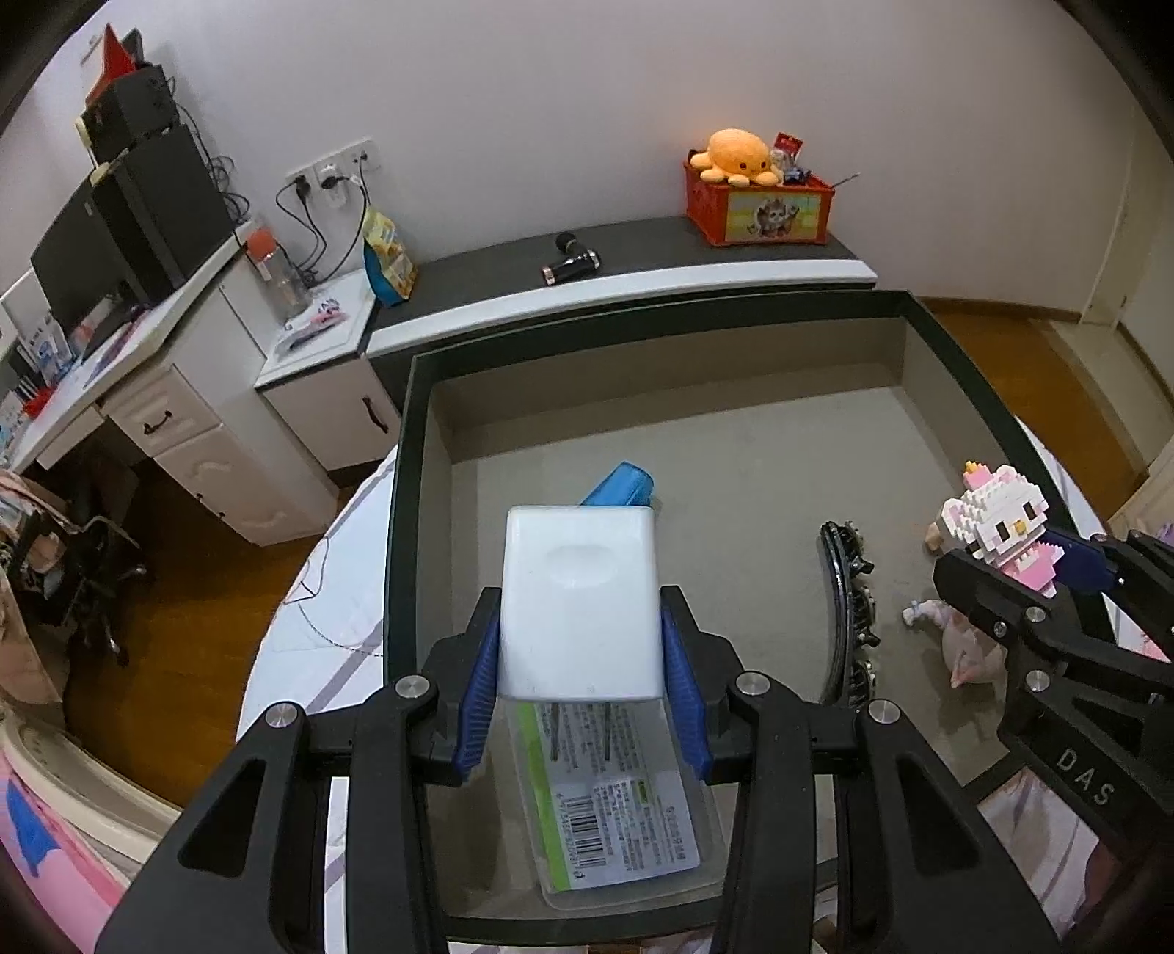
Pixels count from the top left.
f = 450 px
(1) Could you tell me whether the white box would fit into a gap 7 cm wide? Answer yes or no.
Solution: yes
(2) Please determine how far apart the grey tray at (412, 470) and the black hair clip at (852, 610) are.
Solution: 18.3 cm
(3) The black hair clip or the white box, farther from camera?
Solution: the black hair clip
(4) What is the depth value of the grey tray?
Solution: 17.3 cm
